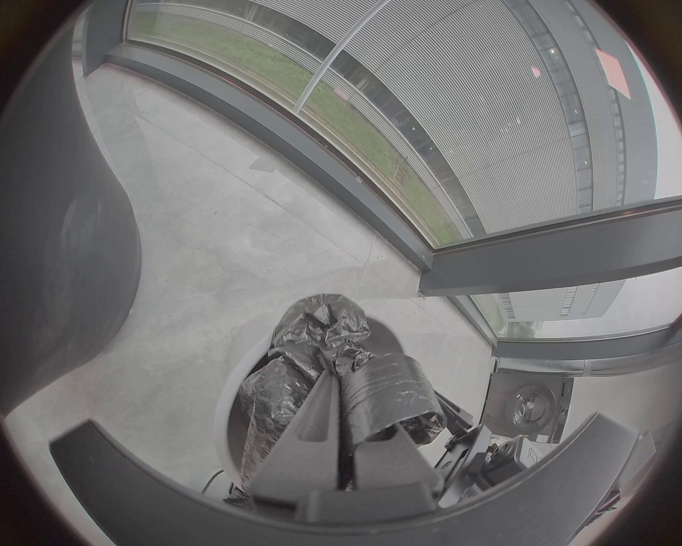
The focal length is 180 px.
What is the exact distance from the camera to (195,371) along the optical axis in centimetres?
25.2

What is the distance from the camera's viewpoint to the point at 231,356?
29.5cm

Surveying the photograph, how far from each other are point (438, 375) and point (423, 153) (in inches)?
33.09

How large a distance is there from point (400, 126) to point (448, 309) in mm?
767

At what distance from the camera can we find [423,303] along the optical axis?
0.656 meters

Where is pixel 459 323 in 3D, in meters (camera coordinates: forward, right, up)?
(0.859, 0.625, -0.256)

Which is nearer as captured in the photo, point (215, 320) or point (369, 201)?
point (215, 320)

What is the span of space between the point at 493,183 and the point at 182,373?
30.83 inches

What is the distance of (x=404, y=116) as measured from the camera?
1.003ft

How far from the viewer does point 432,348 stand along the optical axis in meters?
0.682

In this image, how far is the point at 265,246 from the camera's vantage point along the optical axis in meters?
0.357

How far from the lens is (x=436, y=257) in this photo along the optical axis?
63.5cm

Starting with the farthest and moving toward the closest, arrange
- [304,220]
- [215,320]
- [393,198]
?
[393,198]
[304,220]
[215,320]

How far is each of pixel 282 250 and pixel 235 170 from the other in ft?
0.672

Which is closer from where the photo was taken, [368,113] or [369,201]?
[368,113]

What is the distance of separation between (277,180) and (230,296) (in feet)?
0.885

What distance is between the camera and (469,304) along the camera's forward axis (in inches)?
33.22

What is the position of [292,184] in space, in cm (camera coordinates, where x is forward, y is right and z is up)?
(40.2, -11.4, 21.2)

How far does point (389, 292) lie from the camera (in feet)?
1.813

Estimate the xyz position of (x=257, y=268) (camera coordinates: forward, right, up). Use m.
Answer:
(0.343, -0.164, 0.011)

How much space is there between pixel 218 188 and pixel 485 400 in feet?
7.610

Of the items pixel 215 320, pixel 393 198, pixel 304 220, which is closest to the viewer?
pixel 215 320
